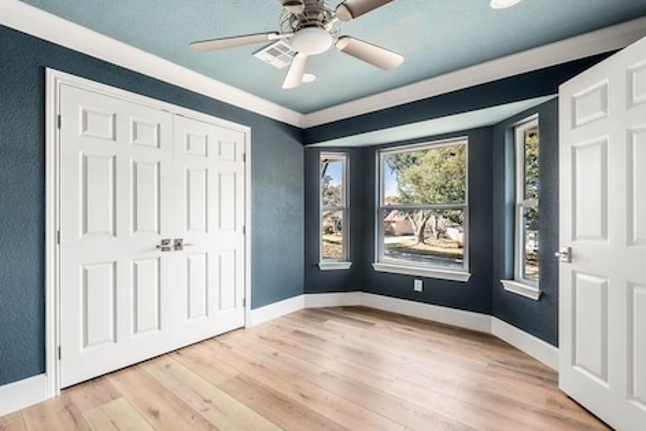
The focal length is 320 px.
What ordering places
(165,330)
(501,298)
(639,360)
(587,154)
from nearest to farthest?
(639,360) < (587,154) < (165,330) < (501,298)

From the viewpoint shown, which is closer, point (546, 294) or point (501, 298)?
point (546, 294)

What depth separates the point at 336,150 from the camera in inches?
171

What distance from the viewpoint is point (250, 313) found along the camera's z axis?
11.4 feet

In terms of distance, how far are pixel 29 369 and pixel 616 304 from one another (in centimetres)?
357

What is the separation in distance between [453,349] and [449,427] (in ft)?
3.91

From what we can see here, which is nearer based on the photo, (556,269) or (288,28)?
(288,28)

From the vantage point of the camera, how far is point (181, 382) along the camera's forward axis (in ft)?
7.39

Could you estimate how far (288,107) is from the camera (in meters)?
3.90

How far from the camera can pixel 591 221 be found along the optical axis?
209 cm

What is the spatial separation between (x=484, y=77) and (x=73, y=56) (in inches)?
128

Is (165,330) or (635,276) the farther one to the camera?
(165,330)

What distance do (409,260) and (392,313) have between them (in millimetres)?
703

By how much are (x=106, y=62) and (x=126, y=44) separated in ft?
0.68

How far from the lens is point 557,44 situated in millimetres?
2538

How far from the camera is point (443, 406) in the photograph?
2060 mm

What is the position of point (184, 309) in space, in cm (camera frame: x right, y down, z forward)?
(-130, 87, 286)

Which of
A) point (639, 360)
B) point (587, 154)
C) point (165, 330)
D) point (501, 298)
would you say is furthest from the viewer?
point (501, 298)

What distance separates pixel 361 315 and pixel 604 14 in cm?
332

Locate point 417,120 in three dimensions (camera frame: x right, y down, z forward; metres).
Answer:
(0.93, -0.96, 3.32)

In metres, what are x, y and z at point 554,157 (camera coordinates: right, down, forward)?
(1.83, -0.47, 2.71)

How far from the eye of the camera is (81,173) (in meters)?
2.16

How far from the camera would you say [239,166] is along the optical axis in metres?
3.39
